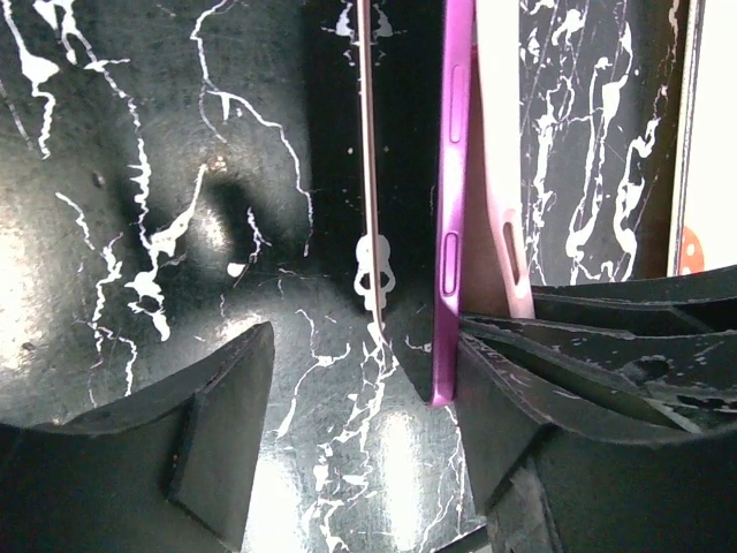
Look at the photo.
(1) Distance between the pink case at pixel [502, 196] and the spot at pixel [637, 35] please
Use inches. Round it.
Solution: approx 7 in
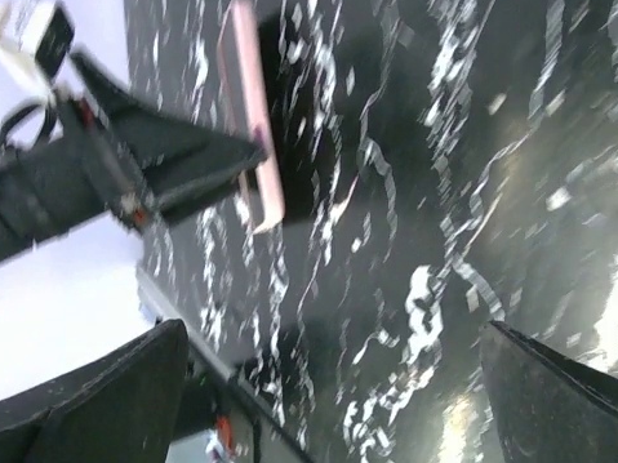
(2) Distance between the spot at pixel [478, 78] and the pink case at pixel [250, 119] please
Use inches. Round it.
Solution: approx 7 in
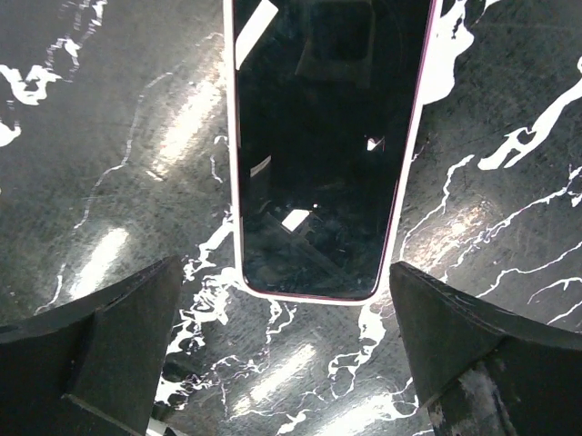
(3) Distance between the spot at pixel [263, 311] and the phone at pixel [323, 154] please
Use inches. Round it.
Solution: approx 4 in
